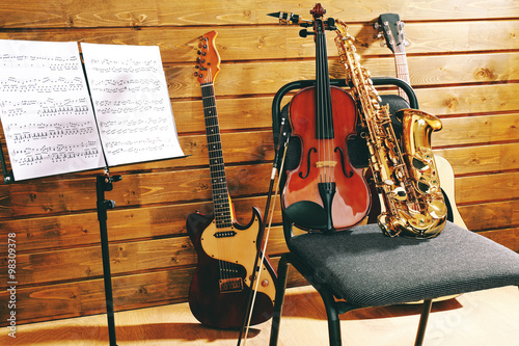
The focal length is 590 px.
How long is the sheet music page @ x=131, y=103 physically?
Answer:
0.32 metres
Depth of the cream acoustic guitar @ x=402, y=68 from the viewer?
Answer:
1.95 metres
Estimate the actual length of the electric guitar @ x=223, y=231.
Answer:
0.90 metres
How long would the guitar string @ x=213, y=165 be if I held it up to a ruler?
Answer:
0.59 metres
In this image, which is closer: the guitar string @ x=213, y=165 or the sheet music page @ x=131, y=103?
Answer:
The sheet music page
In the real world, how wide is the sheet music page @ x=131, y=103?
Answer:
0.20 metres
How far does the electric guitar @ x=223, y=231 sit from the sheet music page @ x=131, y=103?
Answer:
0.50 metres
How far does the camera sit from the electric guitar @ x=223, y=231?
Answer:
1.81 metres
